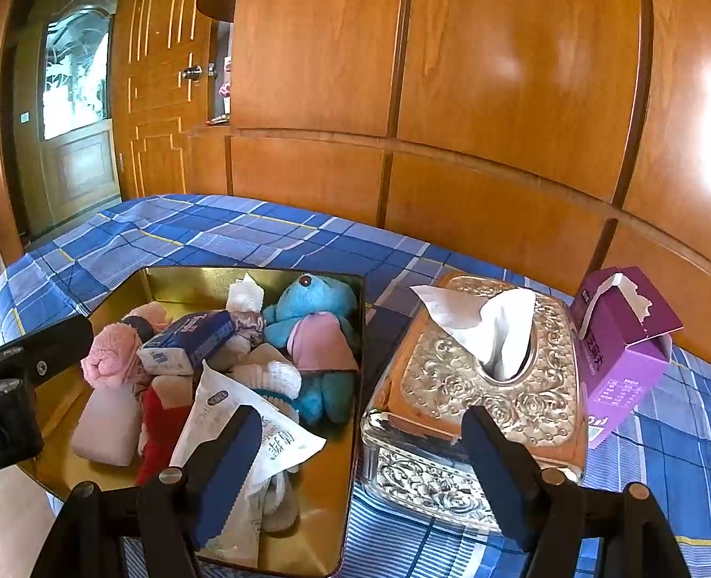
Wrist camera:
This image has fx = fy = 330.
Distance of the silver tissue box seen at (480,390) from camera < 300 mm?

Yep.

The purple tissue carton seen at (625,357) is how far from the camera, in mm?

~166 mm.

For the log: distance between the rolled pink towel seen at (111,357) and the blue plush toy seen at (315,320), in mm?

~177 mm.

If you measured from the camera, how much farther would the blue plush toy seen at (315,320) be than the Tempo tissue pack seen at (189,344), in mm?

~68 mm.

Checking: how far is the purple tissue carton seen at (625,357) from the Tempo tissue pack seen at (189,344), in mm?

~310 mm.

So which is further, the rolled pink towel seen at (111,357) or pixel (432,106)?

Pixel (432,106).

